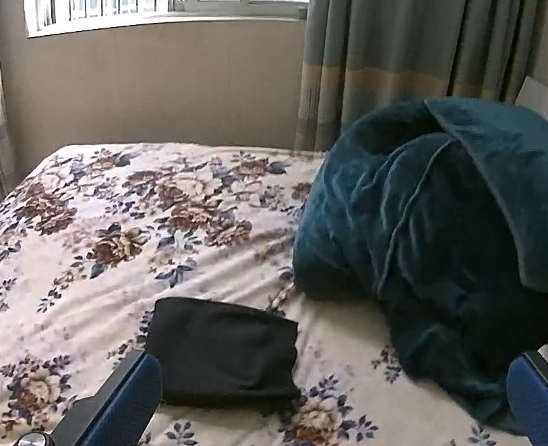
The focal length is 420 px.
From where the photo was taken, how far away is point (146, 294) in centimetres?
95.7

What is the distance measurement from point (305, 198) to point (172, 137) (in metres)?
0.891

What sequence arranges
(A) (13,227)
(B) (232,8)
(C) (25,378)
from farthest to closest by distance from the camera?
1. (B) (232,8)
2. (A) (13,227)
3. (C) (25,378)

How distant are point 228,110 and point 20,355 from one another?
1353 mm

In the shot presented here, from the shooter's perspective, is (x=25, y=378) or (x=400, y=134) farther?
(x=400, y=134)

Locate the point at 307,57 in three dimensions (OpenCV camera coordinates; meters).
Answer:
(0.114, -0.643, 1.530)

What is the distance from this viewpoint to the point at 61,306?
2.933ft

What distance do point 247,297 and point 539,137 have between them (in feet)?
2.852

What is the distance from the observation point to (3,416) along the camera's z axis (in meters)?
0.638

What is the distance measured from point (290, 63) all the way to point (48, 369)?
143.6cm

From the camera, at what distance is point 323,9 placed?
143.5 centimetres

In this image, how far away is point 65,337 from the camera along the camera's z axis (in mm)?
823

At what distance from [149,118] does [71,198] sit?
722 millimetres

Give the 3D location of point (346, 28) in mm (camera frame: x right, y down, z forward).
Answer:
(257, -750, 1463)

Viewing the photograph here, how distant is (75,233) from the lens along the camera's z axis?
1.122 m

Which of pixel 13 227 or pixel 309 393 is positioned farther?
pixel 13 227

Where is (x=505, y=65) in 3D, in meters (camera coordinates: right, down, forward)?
(0.917, -0.653, 1.416)

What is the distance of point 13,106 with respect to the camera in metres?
1.858

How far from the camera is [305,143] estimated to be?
1.711 metres

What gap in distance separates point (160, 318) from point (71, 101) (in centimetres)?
145.6

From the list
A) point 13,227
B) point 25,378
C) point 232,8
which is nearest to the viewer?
point 25,378

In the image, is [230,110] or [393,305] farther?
[230,110]

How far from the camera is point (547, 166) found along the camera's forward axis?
0.816 metres
